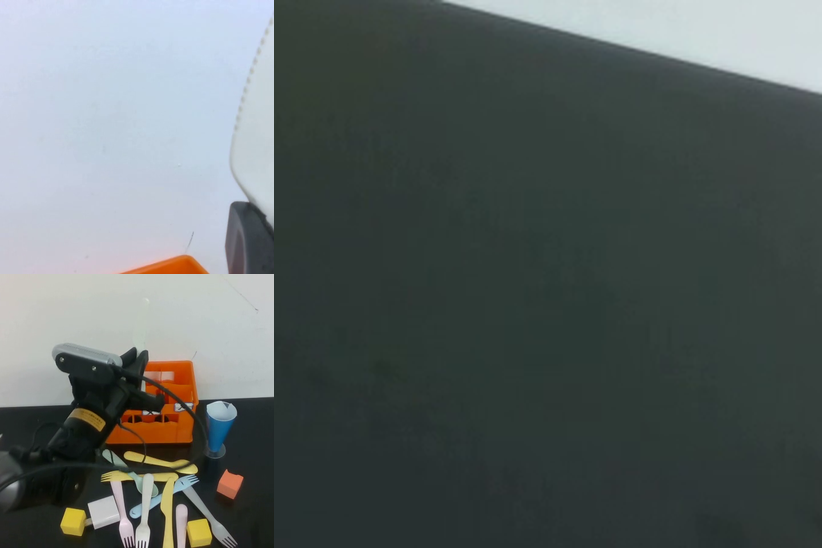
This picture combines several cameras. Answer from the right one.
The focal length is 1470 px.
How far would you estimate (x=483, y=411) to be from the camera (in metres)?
0.431

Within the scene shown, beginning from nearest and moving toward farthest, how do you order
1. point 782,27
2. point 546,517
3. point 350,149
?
point 546,517, point 350,149, point 782,27

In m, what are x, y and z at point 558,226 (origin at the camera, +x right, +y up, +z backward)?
(0.004, 0.016, -0.508)

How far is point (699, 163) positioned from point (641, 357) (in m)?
0.119

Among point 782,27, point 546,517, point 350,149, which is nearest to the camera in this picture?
point 546,517

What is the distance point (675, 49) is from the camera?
662mm

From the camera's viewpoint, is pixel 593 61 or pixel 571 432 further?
pixel 593 61

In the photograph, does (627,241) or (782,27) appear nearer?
(627,241)

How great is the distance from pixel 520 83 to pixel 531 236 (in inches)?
3.59

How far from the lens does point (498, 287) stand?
1.555ft

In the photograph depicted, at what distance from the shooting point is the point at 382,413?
417 millimetres

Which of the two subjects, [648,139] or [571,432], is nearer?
[571,432]

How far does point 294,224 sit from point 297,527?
11.9cm

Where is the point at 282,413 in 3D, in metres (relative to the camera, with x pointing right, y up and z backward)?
(-0.074, -0.039, -0.405)

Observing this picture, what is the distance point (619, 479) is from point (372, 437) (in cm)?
7.4

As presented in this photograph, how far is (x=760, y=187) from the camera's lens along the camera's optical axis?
56.6cm

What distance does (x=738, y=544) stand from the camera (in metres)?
0.426

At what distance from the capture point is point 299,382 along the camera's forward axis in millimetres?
416

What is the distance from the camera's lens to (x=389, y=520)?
39.0cm

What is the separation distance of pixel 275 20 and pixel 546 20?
14.9 centimetres

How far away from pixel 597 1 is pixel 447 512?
1.025 feet

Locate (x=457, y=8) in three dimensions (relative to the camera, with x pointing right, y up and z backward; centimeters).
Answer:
(-3.7, 10.9, -60.3)

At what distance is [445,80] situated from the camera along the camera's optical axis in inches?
21.66
